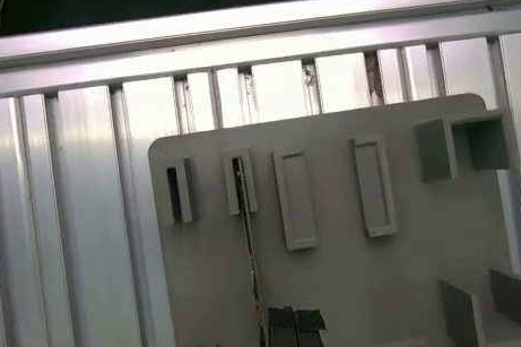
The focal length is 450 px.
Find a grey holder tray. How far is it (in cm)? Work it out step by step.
Position in the image: (364, 235)
Edge pixels: (169, 293), (506, 245)
Size in pixels = √((506 − 169)² + (293 − 245)²) = 340 px
Physical size ≈ 20.5 cm
Depth = focal length × physical size / size in pixels = 450 × 20.5 / 340 = 27.1 cm
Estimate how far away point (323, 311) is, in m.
0.266
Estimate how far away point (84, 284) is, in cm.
26.9
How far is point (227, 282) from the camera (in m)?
0.264
